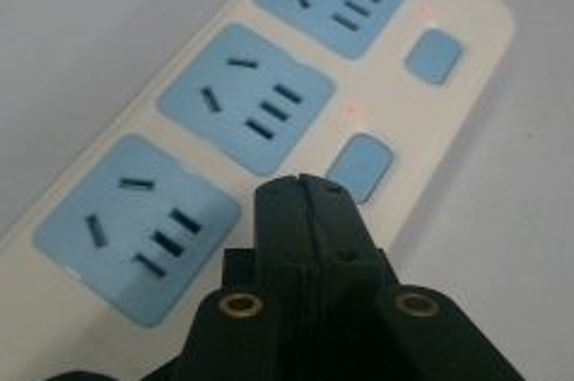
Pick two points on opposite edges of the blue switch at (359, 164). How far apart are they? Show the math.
Actual size: about 1.1 cm
Edges: (343, 153), (380, 179)
Apparent size = sqrt((380 - 343)^2 + (179 - 153)^2) = 45 px
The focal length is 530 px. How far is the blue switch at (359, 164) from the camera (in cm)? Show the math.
Distance = focal length * actual size / apparent size = 530 * 1.1 / 45 = 13.0 cm
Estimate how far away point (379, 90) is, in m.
0.135
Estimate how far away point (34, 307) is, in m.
0.107
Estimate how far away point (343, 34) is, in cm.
14.1
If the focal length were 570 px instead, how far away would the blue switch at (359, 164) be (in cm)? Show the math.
Distance = focal length * actual size / apparent size = 570 * 1.1 / 45 = 13.9 cm
